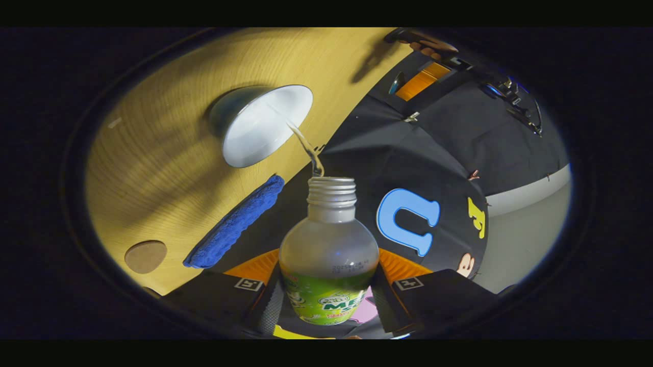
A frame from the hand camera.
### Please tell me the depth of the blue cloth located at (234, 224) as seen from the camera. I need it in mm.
About 268 millimeters.

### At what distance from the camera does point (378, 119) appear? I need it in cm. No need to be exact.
About 53 centimeters.

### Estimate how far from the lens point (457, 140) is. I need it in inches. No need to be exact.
About 15 inches.

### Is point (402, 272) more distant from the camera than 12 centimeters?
No.

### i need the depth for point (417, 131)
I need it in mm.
About 462 millimeters.

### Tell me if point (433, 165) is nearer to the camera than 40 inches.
Yes.

